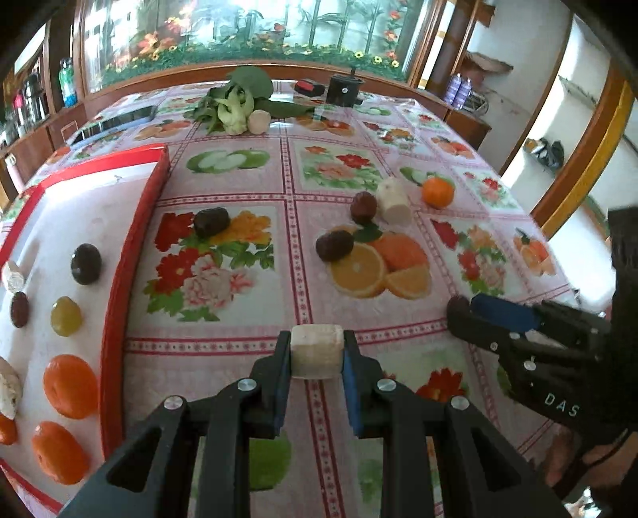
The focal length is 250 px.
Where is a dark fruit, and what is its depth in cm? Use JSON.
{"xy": [335, 245], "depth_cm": 15.8}
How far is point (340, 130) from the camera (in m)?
0.30
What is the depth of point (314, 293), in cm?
15.0
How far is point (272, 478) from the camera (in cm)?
8.7
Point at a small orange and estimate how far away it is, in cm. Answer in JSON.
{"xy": [437, 191], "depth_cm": 21.4}
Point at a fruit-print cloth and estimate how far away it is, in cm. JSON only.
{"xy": [211, 305], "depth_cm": 13.3}
